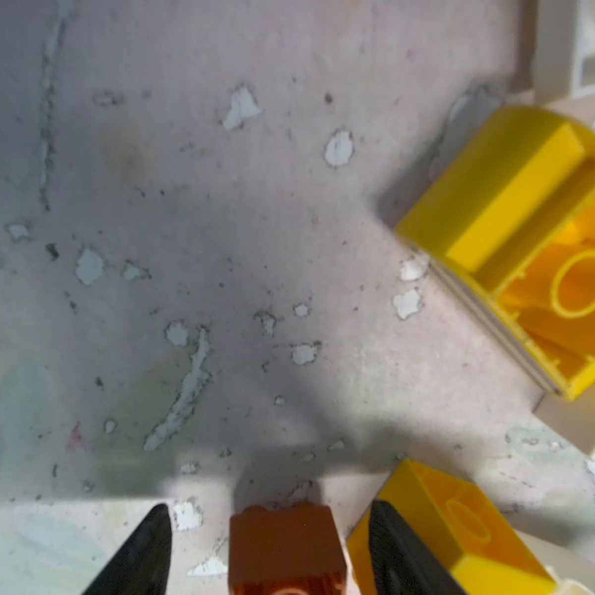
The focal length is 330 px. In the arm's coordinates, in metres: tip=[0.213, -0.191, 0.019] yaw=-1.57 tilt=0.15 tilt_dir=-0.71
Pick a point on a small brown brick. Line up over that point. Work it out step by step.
Small brown brick: at (287, 546)
Spot straight below the gripper: (264, 481)
Offset right in the picture ≈ 0.005 m
Offset up in the picture ≈ -0.006 m
Picture right, in the arm's axes = (cos(yaw), sin(yaw)) = (cos(-1.57), sin(-1.57)) = (0.001, -1.000)
Picture up, in the arm's axes = (-sin(yaw), cos(yaw)) = (1.000, 0.001)
Move = offset right × picture right + offset up × picture up = 0.005 × (0.001, -1.000) + (-0.006) × (1.000, 0.001) = (-0.006, -0.005) m
Target = tip + move = (0.213, -0.191) + (-0.006, -0.005) = (0.207, -0.196) m
Distance to move = √((-0.006)² + (-0.005)²) = 0.008 m
Lined up before the move (within 0.02 m)? 0.008 < 0.02, so yes
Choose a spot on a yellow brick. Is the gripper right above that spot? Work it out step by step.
Yellow brick: at (449, 526)
Spot straight below the gripper: (264, 481)
Offset right in the picture ≈ 0.043 m
Offset up in the picture ≈ 0.009 m, after correcting for the viewing angle (in raw pixels, the point is below the landing spot)
Picture right, in the arm's axes = (cos(yaw), sin(yaw)) = (cos(-1.57), sin(-1.57)) = (0.001, -1.000)
Picture up, in the arm's axes = (-sin(yaw), cos(yaw)) = (1.000, 0.001)
Move = offset right × picture right + offset up × picture up = 0.043 × (0.001, -1.000) + 0.009 × (1.000, 0.001) = (0.009, -0.043) m
Target = tip + move = (0.213, -0.191) + (0.009, -0.043) = (0.222, -0.234) m
Distance to move = √(0.009² + (-0.043)²) = 0.044 m
Lined up (within 0.02 m)? 0.044 ≥ 0.02, so no
